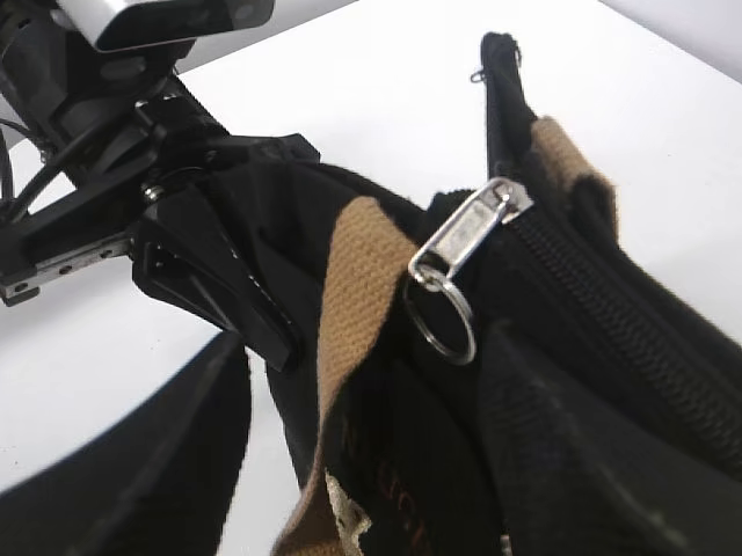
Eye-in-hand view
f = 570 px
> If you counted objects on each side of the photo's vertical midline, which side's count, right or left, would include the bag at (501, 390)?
Right.
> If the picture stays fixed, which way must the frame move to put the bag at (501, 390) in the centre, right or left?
Right.
